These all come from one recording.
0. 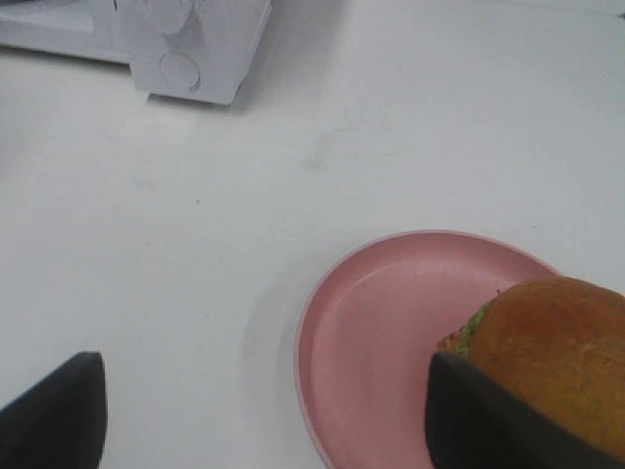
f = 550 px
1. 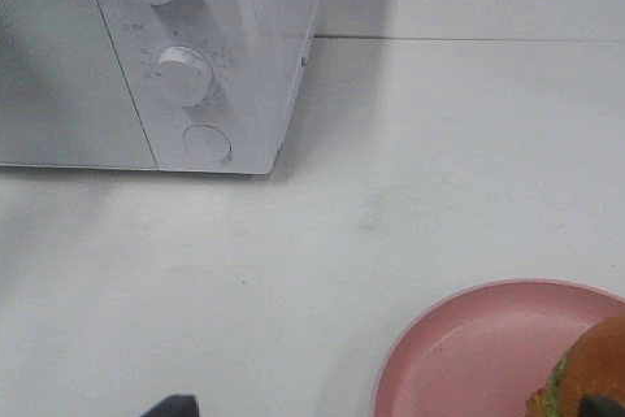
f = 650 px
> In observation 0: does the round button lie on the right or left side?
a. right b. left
b
